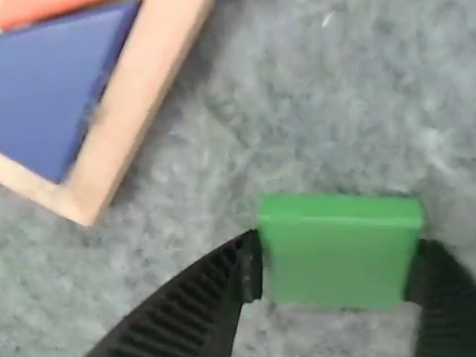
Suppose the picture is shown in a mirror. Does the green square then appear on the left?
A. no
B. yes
B
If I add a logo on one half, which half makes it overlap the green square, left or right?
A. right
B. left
A
